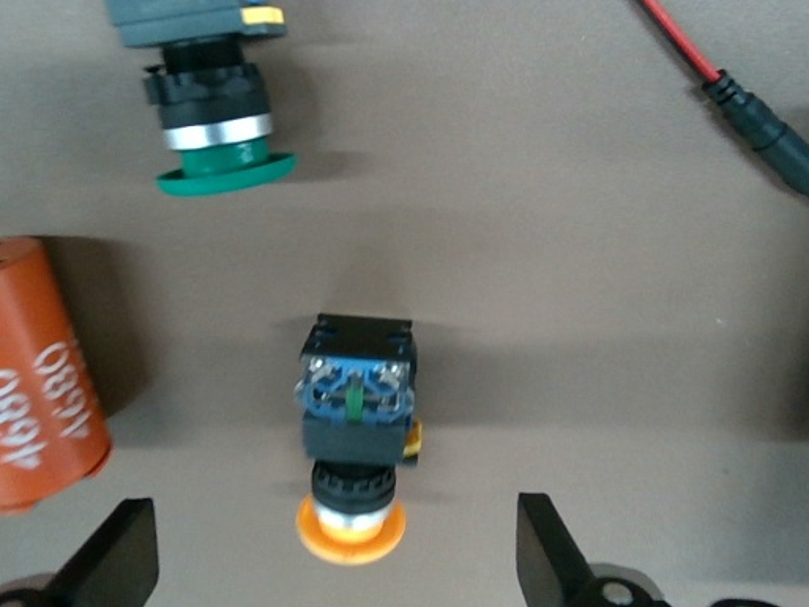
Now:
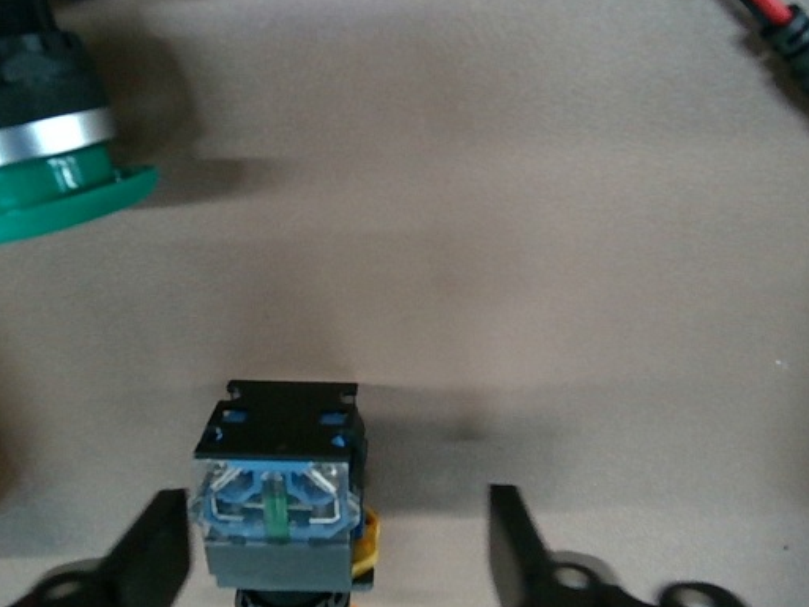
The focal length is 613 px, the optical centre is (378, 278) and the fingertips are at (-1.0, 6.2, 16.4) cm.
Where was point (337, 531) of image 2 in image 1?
[396, 417]
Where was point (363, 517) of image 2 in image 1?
[414, 412]
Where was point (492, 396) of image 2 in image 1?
[509, 335]
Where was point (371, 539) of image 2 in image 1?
[416, 435]
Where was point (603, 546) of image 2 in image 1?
[587, 462]
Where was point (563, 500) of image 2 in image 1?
[558, 421]
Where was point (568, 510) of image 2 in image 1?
[561, 429]
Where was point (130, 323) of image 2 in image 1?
[253, 266]
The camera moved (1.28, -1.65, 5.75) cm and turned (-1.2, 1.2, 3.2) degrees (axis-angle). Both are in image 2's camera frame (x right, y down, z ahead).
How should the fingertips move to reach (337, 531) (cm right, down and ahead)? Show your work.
Same point in image 1: (396, 417)
Lens distortion: small
Without the rotation = (396, 417) rotated by (1.2, -1.2, -3.2) degrees = (390, 403)
Parallax in y = 403 - 531 = -128 px
Pixels from centre = 403 - 278 = 125 px
Depth = (focal length × move down - pixels from centre × move ahead) / parallax = (613 × (-1.65) - 125 × 5.75) / (-128) = (-1011.45 - 718.75) / (-128) = -1730.2 / (-128) = 13.5 cm
Right of the camera = (x - centre x) × depth / focal length = (337 - 378) × 13.5 / 613 = -0.9 cm
Down from the camera = (y - centre y) × depth / focal length = (531 - 278) × 13.5 / 613 = 5.6 cm
From the fingertips = (right, down, depth) - fingertips = (-0.9, 5.6, 13.5) - (-1.0, 6.2, 16.4) = (0.1, -0.6, -2.9) cm
Between the fingers? maybe
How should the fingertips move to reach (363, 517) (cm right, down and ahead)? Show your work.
Same point in image 1: (414, 412)
Lens distortion: small
Without the rotation = (414, 412) rotated by (1.2, -1.2, -3.2) degrees = (408, 397)
Parallax in y = 397 - 517 = -120 px
Pixels from centre = 397 - 278 = 119 px
Depth = (focal length × move down - pixels from centre × move ahead) / parallax = (613 × (-1.65) - 119 × 5.75) / (-120) = (-1011.45 - 684.25) / (-120) = -1695.7 / (-120) = 14.1 cm
Right of the camera = (x - centre x) × depth / focal length = (363 - 378) × 14.1 / 613 = -0.3 cm
Down from the camera = (y - centre y) × depth / focal length = (517 - 278) × 14.1 / 613 = 5.5 cm
From the fingertips = (right, down, depth) - fingertips = (-0.3, 5.5, 14.1) - (-1.0, 6.2, 16.4) = (0.7, -0.7, -2.3) cm
Between the fingers? yes
